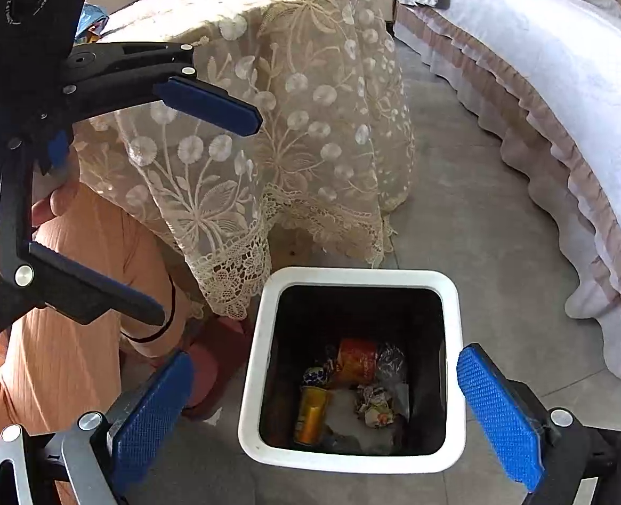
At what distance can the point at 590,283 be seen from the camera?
0.45 m

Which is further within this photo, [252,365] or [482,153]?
[482,153]

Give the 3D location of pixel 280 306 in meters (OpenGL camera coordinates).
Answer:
(-0.032, -0.058, -0.346)

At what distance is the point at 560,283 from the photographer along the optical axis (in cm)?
58.3

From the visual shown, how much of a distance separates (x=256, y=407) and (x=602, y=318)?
0.66m

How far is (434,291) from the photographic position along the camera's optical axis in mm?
325

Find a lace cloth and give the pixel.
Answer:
(273, 71)

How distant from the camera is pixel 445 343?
295mm

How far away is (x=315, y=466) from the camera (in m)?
0.24

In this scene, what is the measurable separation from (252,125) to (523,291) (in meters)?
0.67

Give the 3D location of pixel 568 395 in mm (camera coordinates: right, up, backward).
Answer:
(505, -279, -448)

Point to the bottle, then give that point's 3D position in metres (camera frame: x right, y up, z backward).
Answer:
[311,417], at (0.000, -0.243, -0.442)

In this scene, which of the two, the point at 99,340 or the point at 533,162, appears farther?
the point at 533,162

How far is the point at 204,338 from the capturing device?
568 millimetres

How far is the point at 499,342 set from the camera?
0.55m

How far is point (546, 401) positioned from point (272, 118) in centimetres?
66.0

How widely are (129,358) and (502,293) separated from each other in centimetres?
81.6

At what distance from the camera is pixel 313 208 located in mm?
441

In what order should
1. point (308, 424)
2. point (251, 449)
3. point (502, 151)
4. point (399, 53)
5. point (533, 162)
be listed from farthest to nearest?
point (399, 53) → point (502, 151) → point (533, 162) → point (308, 424) → point (251, 449)
